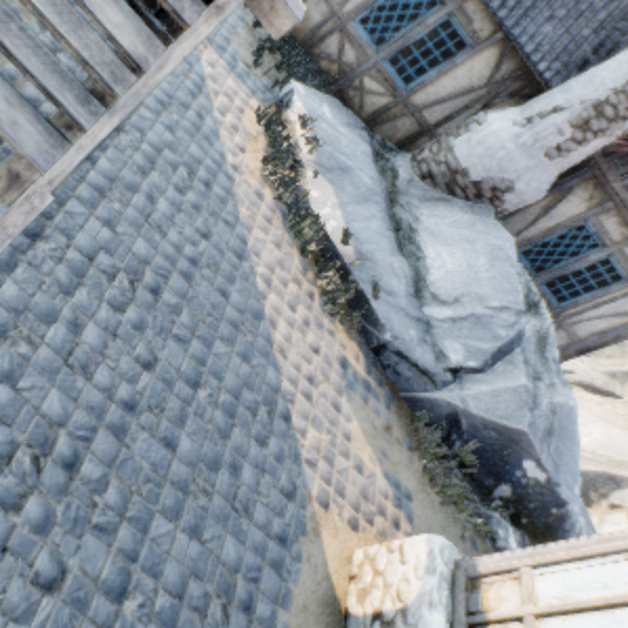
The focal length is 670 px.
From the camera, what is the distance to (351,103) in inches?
479

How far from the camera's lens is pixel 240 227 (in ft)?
26.1

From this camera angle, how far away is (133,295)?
235 inches

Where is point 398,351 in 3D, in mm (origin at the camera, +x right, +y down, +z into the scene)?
(1043, 468, 9367)

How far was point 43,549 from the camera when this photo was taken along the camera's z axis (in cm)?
433

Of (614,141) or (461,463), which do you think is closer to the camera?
(461,463)

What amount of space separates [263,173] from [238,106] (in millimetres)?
1103

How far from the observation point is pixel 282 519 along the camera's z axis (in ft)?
21.3

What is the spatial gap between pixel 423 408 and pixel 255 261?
3.30 meters

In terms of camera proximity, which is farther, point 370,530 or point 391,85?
point 391,85

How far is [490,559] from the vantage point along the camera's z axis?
6.49 metres

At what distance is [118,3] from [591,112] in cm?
924

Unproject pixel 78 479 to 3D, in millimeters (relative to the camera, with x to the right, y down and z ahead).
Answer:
(-1722, 1194, 4758)

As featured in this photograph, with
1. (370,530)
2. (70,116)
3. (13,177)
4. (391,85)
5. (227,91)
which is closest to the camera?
(70,116)

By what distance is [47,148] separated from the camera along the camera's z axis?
2.86 meters

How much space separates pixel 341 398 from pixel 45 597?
4573 millimetres

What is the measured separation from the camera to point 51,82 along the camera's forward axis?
9.29ft

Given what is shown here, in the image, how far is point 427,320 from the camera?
997cm

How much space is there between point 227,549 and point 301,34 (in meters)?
8.86

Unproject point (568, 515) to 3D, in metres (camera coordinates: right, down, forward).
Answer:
(3.36, 2.71, 10.19)

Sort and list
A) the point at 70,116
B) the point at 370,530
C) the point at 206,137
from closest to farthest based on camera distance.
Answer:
the point at 70,116 → the point at 370,530 → the point at 206,137

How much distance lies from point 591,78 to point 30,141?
9.89 meters

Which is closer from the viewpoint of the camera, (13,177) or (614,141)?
(13,177)
